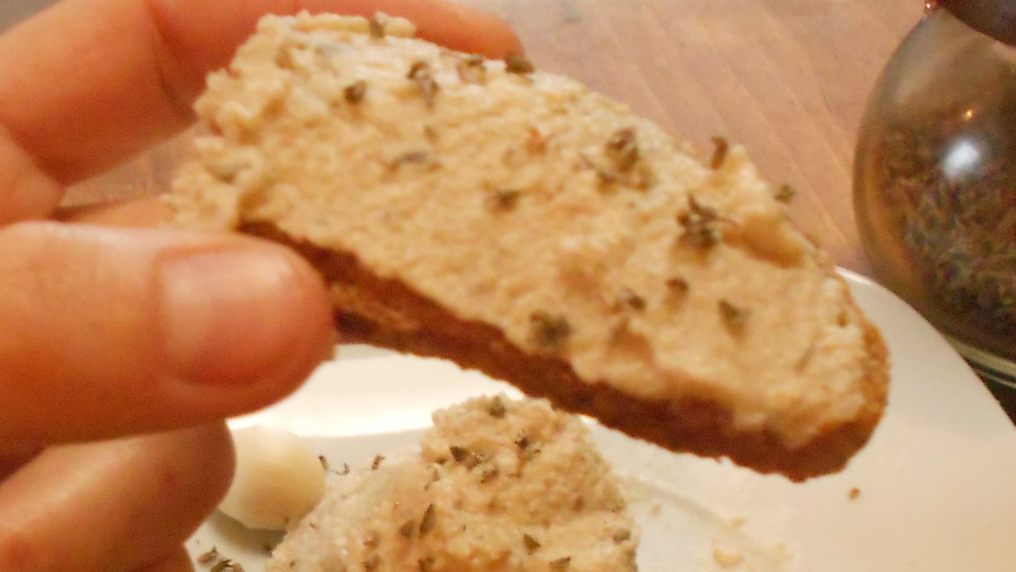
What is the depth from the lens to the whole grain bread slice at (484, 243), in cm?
21.6
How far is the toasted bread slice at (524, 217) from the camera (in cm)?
21.6
